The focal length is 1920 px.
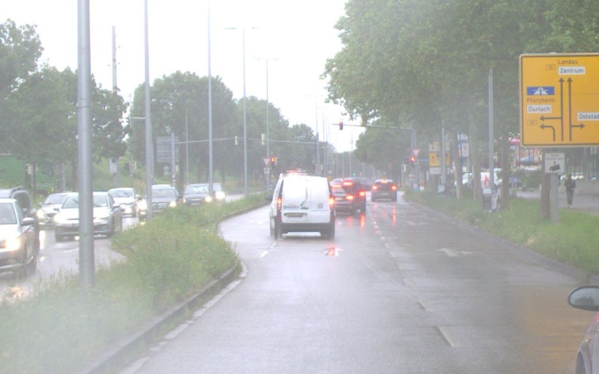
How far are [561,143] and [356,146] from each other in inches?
344

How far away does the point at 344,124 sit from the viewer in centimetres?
5537

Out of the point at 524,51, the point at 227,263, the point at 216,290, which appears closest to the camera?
the point at 216,290

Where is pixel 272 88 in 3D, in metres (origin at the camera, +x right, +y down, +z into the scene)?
(-0.78, -2.83, 55.28)

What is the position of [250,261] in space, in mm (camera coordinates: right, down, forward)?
(-846, 1278, 33317)

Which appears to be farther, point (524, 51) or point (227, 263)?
point (524, 51)

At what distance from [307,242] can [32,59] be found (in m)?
24.5

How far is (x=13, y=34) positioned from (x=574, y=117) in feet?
100

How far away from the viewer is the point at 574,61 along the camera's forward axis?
54.8 metres

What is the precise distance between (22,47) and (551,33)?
1043 inches

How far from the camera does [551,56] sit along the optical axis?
54831 mm

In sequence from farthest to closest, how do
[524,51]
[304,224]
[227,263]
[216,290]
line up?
[524,51] → [304,224] → [227,263] → [216,290]

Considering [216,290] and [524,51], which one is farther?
[524,51]

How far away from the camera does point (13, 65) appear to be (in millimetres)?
75697

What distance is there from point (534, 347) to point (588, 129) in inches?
252

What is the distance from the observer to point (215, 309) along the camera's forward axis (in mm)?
23283

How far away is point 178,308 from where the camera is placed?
21.0 meters

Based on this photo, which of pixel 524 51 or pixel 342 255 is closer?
pixel 342 255

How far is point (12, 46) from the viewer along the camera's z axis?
76152mm

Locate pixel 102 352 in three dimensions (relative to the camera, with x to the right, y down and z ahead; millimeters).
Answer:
(-1583, 1325, 15496)

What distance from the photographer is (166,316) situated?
20.1 meters

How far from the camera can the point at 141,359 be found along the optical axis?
16.5 m

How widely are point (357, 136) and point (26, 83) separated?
2658 cm
